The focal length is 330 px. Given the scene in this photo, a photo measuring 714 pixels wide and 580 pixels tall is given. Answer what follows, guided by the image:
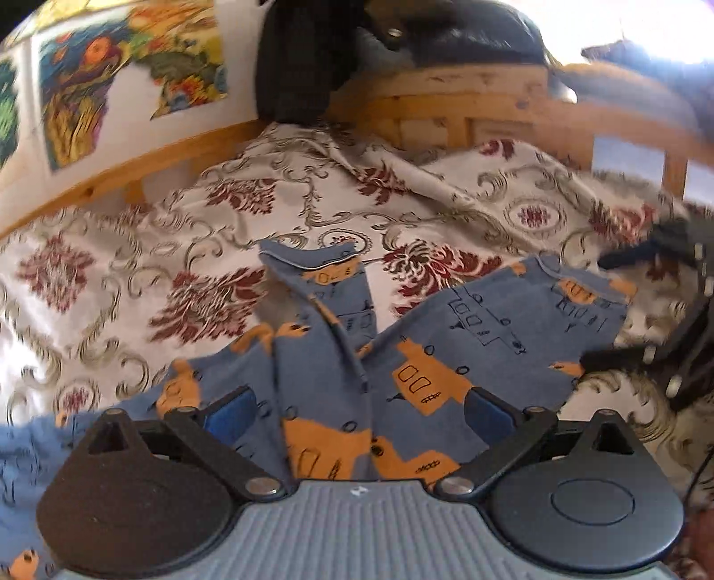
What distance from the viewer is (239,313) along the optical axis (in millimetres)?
357

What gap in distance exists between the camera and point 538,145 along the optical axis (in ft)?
1.69

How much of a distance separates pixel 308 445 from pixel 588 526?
0.17m

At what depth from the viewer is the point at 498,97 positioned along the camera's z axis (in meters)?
0.52

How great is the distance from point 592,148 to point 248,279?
2.048 feet

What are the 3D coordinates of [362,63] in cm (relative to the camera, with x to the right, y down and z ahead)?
(0.5, -57.3, 61.5)

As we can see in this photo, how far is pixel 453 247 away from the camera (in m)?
0.40

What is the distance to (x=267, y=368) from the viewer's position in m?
0.23

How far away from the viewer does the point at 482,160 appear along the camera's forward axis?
18.22 inches

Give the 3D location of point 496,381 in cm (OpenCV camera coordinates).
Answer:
(10.2, 5.4, 23.1)

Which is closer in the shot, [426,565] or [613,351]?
[426,565]

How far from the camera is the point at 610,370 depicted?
212 millimetres

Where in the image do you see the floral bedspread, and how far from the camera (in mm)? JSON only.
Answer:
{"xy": [133, 249], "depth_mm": 471}

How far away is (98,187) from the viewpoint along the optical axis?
1.816ft

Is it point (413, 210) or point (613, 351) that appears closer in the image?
point (613, 351)

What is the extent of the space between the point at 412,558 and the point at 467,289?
0.31m

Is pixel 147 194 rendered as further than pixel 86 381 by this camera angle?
Yes

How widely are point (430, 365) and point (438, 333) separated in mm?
32
